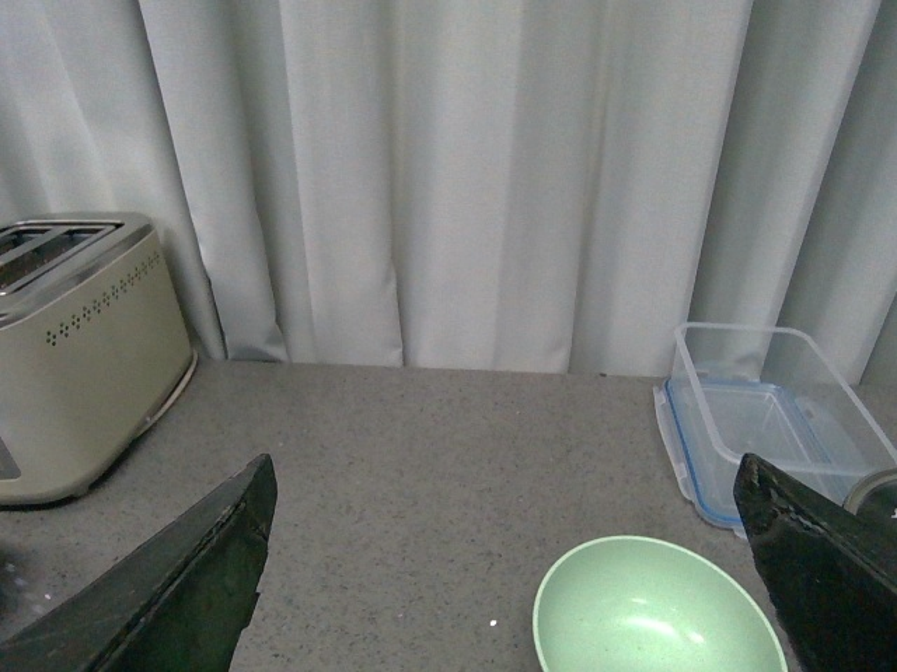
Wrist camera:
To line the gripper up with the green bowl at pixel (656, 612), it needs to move 129 mm to the right.
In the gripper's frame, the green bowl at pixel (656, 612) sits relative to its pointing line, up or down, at 267 mm down.
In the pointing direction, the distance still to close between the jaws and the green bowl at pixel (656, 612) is 152 mm.
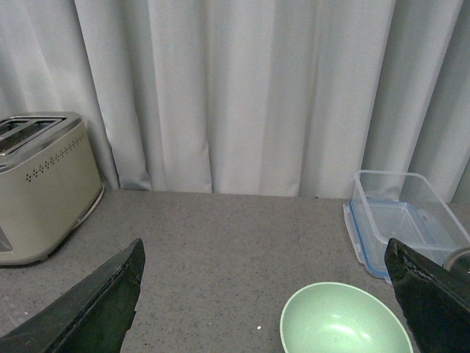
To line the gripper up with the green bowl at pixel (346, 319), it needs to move 131 mm to the right.
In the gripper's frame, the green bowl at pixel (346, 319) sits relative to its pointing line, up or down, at 265 mm down.
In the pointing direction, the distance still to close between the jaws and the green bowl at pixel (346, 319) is 154 mm.
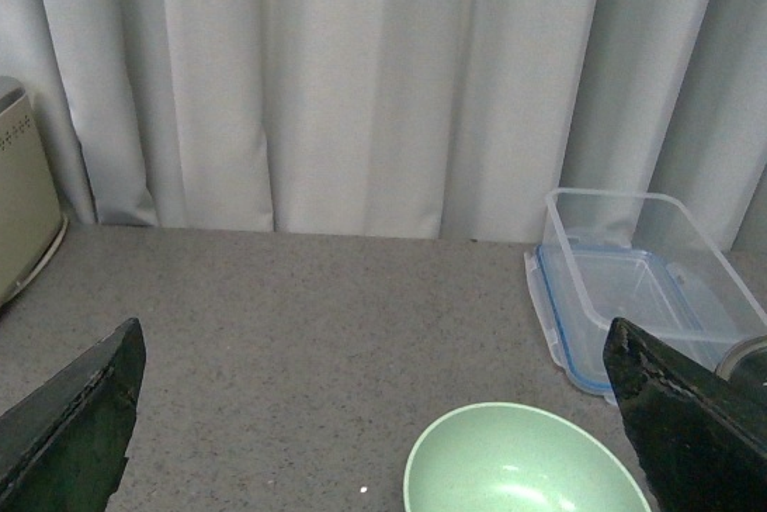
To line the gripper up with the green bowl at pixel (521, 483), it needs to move 126 mm to the right.
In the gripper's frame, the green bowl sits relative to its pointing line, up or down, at 271 mm down.
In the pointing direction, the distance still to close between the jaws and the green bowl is 151 mm.
